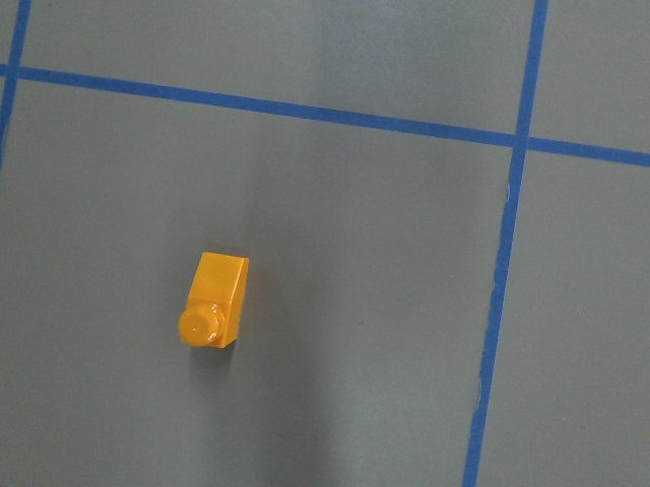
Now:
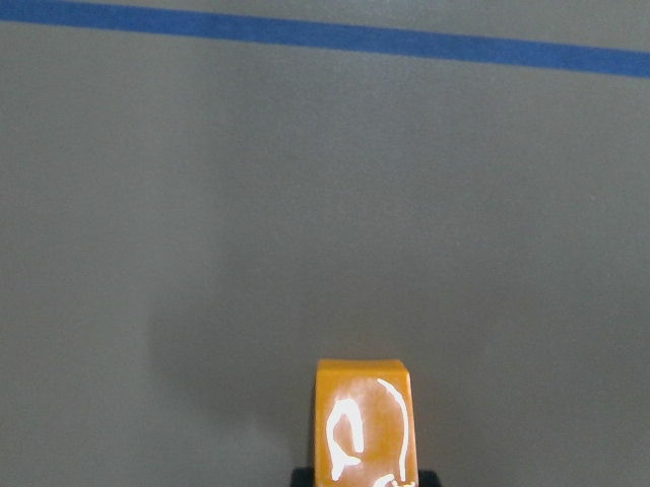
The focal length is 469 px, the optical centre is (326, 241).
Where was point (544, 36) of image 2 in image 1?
[315, 102]
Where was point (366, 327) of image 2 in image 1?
[217, 243]
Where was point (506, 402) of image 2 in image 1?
[283, 283]
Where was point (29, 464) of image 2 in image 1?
[52, 301]
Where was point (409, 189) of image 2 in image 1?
[243, 176]
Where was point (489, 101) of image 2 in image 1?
[285, 135]
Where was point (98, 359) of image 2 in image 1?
[87, 253]
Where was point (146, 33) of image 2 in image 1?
[118, 93]
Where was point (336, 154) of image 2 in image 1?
[208, 158]
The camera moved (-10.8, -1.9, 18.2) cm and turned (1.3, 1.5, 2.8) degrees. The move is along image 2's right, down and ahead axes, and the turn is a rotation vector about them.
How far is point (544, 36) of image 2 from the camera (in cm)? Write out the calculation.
Same point in image 1: (315, 102)
Lens distortion: small
Without the rotation = (315, 102) rotated by (-1.3, -1.5, -2.8) degrees = (296, 114)
Shift in x = 296 − 544 = -248 px
Pixels from centre = 296 − 326 = -30 px
Depth = (focal length × move right − pixels from centre × move ahead) ÷ shift = (469 × (-10.8) − (-30) × 18.2) ÷ (-248) = (-5065.2 − (-546)) ÷ (-248) = -4519.2 ÷ (-248) = 18.2 cm
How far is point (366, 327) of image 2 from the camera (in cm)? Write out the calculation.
Same point in image 1: (217, 243)
Lens distortion: small
Without the rotation = (217, 243) rotated by (-1.3, -1.5, -2.8) degrees = (204, 259)
Shift in x = 204 − 366 = -162 px
Pixels from centre = 204 − 326 = -122 px
Depth = (focal length × move right − pixels from centre × move ahead) ÷ shift = (469 × (-10.8) − (-122) × 18.2) ÷ (-162) = (-5065.2 − (-2220.4)) ÷ (-162) = -2844.8 ÷ (-162) = 17.6 cm
